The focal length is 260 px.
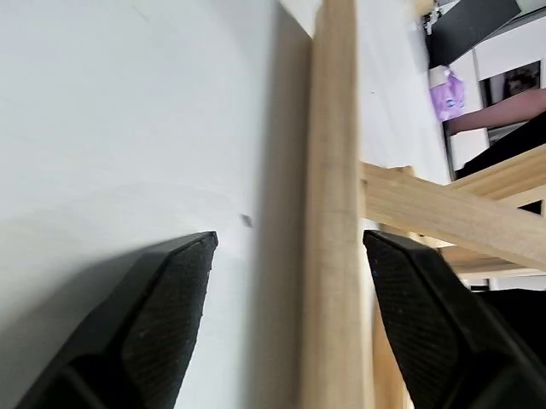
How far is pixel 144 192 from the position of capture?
0.284ft

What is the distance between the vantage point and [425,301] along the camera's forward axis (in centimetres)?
6.2

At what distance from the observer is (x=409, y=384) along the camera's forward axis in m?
0.069

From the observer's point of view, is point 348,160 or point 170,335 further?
point 348,160

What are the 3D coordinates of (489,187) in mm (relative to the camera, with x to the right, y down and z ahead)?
(168, -27, 211)

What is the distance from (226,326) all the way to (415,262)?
0.239 ft

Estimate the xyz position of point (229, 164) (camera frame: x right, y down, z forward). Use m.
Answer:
(-0.024, -0.026, 0.117)

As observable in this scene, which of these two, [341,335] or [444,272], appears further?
[341,335]

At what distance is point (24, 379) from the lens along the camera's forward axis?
6.3cm

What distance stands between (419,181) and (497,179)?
10.2cm

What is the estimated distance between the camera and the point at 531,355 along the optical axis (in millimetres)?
49

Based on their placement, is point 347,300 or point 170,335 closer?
point 170,335

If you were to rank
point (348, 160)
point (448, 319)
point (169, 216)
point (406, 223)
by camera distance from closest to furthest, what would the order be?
point (448, 319), point (169, 216), point (348, 160), point (406, 223)

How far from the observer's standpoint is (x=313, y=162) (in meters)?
0.122

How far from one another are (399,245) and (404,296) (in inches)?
0.56

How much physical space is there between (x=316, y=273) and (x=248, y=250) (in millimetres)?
32

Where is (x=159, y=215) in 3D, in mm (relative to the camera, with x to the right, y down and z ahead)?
(-42, -2, 89)

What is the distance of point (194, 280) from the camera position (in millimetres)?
78

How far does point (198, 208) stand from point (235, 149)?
0.037 meters

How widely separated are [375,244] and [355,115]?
0.241 feet

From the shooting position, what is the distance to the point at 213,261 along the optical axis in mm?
103

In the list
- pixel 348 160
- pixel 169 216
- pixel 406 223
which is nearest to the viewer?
pixel 169 216

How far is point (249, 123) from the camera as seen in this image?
0.131 metres
